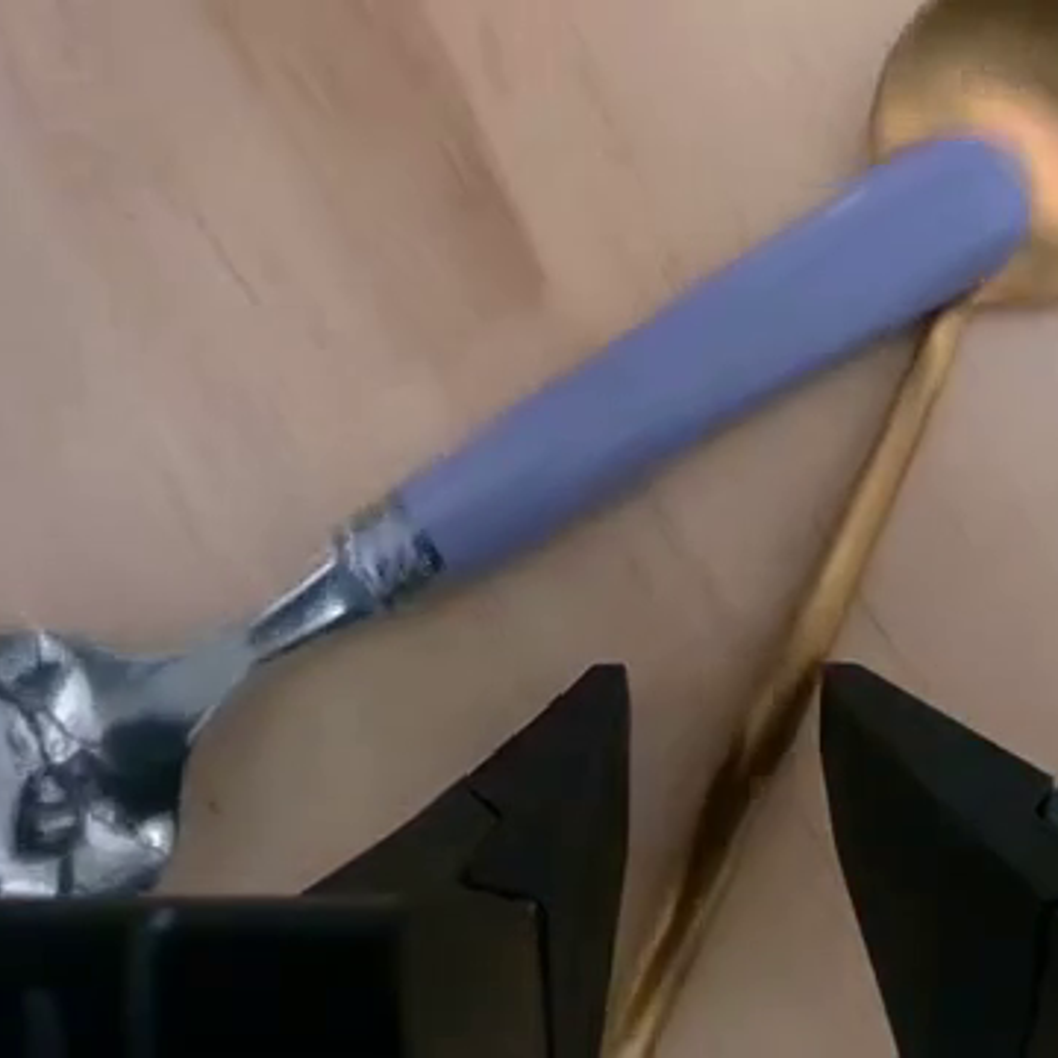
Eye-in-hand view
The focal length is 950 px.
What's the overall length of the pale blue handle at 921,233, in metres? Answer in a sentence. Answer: In the real world, the longest dimension of the pale blue handle at 921,233 is about 0.087 metres.
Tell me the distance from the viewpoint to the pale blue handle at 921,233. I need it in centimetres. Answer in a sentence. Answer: The pale blue handle at 921,233 appears at a camera distance of 11.6 centimetres.
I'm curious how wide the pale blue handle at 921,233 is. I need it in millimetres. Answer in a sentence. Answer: Side to side, the width of the pale blue handle at 921,233 is about 16 millimetres.
